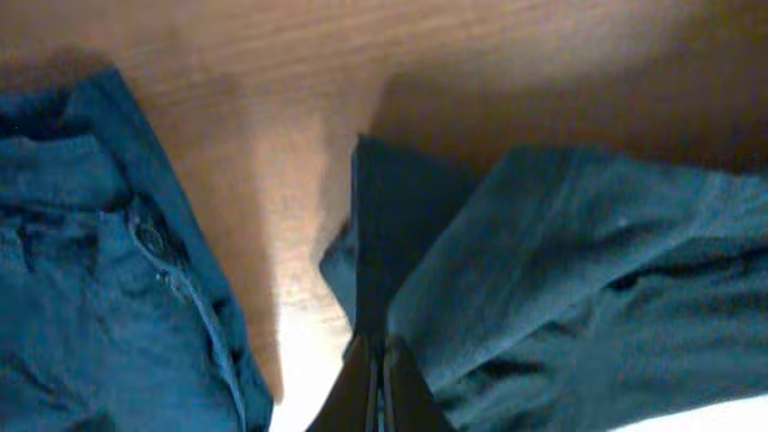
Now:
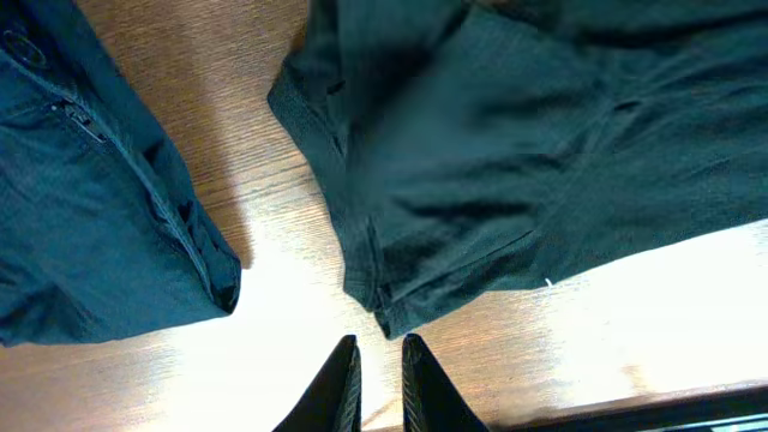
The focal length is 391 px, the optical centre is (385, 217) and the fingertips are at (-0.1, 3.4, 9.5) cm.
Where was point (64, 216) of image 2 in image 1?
[140, 362]
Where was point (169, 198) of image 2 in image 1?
[227, 346]
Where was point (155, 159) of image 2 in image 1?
[221, 311]
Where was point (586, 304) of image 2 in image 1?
out of view
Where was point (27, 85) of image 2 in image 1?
[146, 262]
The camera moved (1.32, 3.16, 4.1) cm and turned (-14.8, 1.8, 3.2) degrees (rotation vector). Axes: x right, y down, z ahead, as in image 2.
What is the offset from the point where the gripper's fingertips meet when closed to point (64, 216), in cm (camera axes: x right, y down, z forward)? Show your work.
In image 1: (140, 362)
Lens distortion: small
Corrected for the turn = (140, 362) rotated by (14.8, -1.8, -3.2) degrees = (144, 270)
Parallax in x = 144 - 64 = 80 px
Pixels from centre = 144 - 385 = -241 px
Depth = (focal length * move right - pixels from centre * move ahead) / parallax = (391 * 1.32 - (-241) * 4.1) / 80 = (516.12 - (-988.1)) / 80 = 1504.22 / 80 = 18.8 cm
Right of the camera ≈ -15.7 cm
Down from the camera ≈ 0.0 cm
Offset = (right, down, depth) - fingertips = (-15.7, 0.0, 18.8) - (-0.1, 3.4, 9.5) = (-15.6, -3.4, 9.3) cm
If I closed now, would that point be between the fingertips? no
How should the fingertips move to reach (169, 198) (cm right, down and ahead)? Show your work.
In image 1: (227, 346)
Lens distortion: small
Corrected for the turn = (227, 346) rotated by (14.8, -1.8, -3.2) degrees = (226, 250)
Parallax in x = 226 - 169 = 57 px
Pixels from centre = 226 - 385 = -159 px
Depth = (focal length * move right - pixels from centre * move ahead) / parallax = (391 * 1.32 - (-159) * 4.1) / 57 = (516.12 - (-651.9)) / 57 = 1168.02 / 57 = 20.5 cm
Right of the camera = (x - centre x) * depth / focal length = (169 - 385) * 20.5 / 391 = -11.3 cm
Down from the camera = (y - centre y) * depth / focal length = (198 - 217) * 20.5 / 391 = -1.0 cm
Offset = (right, down, depth) - fingertips = (-11.3, -1.0, 20.5) - (-0.1, 3.4, 9.5) = (-11.2, -4.4, 11.0) cm
If I closed now, would that point be between the fingertips? no
